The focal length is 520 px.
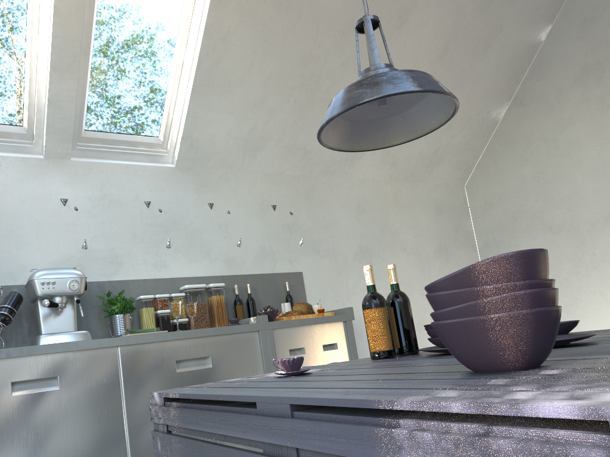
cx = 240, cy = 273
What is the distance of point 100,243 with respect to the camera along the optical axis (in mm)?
3683

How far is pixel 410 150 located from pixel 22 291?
12.4 feet

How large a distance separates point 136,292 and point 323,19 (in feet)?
8.06

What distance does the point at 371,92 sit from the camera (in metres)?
1.44

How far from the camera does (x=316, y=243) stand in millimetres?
4623

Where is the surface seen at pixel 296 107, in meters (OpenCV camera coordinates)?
(0.47, -1.35, 4.24)

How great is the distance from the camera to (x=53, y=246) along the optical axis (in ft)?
11.5

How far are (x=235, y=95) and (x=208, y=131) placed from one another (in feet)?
1.09

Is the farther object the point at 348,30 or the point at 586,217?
the point at 586,217

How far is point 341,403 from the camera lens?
2.83 ft

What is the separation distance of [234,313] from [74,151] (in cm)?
168

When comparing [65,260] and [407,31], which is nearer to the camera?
[65,260]

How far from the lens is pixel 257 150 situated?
432 centimetres

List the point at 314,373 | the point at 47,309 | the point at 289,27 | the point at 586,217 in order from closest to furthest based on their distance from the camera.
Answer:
the point at 314,373 → the point at 47,309 → the point at 289,27 → the point at 586,217

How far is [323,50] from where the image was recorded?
13.2 feet

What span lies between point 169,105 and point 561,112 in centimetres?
367

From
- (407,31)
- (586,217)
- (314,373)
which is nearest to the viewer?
(314,373)

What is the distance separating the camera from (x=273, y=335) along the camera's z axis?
11.8 feet

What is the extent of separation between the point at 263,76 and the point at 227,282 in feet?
5.26

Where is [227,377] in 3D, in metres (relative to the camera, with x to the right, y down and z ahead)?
(-0.09, 0.67, 3.35)

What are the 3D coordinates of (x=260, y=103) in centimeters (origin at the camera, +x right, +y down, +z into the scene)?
(17, -133, 407)

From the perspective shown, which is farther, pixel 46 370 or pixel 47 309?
pixel 47 309

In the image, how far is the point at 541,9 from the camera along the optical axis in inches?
186
